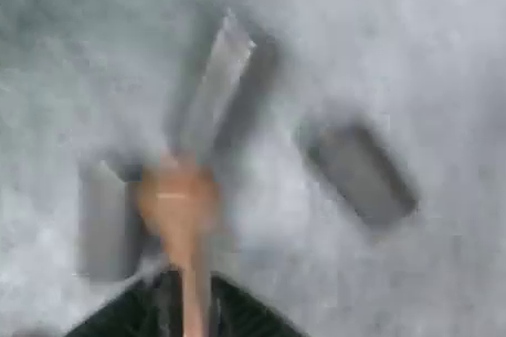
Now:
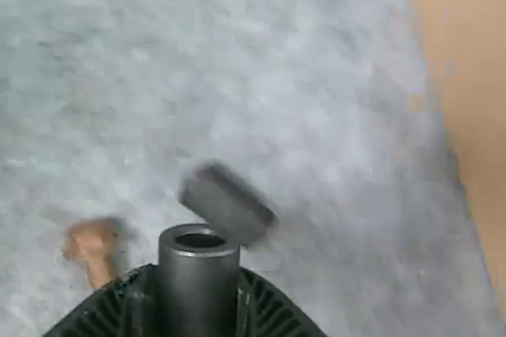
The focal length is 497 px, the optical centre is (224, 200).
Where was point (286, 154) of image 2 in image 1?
[459, 128]
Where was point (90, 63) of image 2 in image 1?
out of view
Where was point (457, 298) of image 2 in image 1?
out of view
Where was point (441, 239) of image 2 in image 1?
out of view
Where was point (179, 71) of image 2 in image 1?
out of view
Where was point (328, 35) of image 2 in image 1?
out of view
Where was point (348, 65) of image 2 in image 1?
out of view
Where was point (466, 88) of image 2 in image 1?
out of view
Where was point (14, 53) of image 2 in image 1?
out of view
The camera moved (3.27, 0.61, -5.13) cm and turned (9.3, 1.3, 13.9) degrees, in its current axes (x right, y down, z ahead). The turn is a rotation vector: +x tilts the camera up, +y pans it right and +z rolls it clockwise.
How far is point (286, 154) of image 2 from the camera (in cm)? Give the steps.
Match in image 1: (459, 128)
Lens distortion: small
Without the rotation = (459, 128) rotated by (-9.3, -1.3, -13.9) degrees = (427, 157)
Parallax in x = 427 - 286 = 141 px
Pixels from centre = 427 - 224 = 203 px
Depth = (focal length * move right - pixels from centre * move ahead) / parallax = (497 * 3.27 - 203 * (-5.13)) / 141 = (1625.19 - (-1041.39)) / 141 = 2666.58 / 141 = 18.9 cm
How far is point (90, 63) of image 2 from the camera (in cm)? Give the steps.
Match in image 1: out of view, so can't triangulate
Depth ≈ 17.3 cm
